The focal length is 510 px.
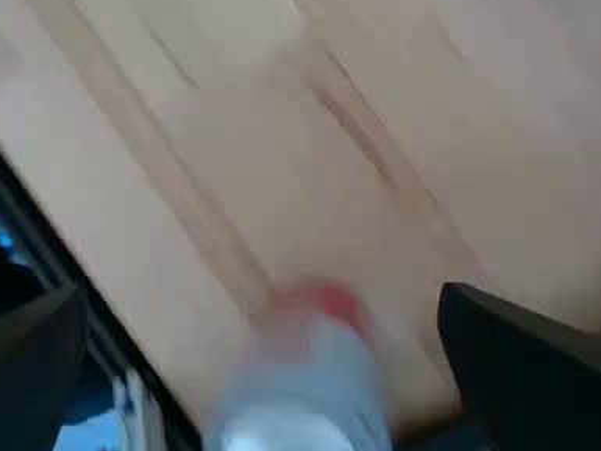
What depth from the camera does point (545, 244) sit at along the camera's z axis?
0.876 ft

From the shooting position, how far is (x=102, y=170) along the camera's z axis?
0.948ft

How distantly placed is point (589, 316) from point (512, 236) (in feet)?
0.173

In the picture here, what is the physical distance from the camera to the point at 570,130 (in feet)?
0.842

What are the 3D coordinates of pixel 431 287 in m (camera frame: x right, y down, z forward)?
(0.066, 0.032, 0.278)

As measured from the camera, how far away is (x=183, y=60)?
0.271 metres

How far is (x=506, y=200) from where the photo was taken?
265mm

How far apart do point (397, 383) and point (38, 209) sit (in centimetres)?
23.6

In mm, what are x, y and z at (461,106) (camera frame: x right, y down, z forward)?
(76, -58, 260)

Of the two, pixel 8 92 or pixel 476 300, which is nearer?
pixel 476 300

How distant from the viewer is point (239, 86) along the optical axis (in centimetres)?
27.1

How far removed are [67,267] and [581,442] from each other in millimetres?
284

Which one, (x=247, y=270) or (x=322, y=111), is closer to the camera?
(x=322, y=111)

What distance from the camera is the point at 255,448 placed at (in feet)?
0.584

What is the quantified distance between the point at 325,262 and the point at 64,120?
0.174 metres

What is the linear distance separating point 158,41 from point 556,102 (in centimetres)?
20.1

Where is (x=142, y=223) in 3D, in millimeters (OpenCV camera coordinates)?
(-93, -1, 292)

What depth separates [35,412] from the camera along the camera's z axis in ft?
0.248

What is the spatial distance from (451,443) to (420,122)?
166mm

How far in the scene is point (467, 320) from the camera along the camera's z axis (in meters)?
0.110

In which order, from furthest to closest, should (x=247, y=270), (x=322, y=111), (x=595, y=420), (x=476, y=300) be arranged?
(x=247, y=270) → (x=322, y=111) → (x=476, y=300) → (x=595, y=420)

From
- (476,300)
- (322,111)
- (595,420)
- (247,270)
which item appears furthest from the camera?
(247,270)

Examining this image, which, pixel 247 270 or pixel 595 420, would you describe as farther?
pixel 247 270
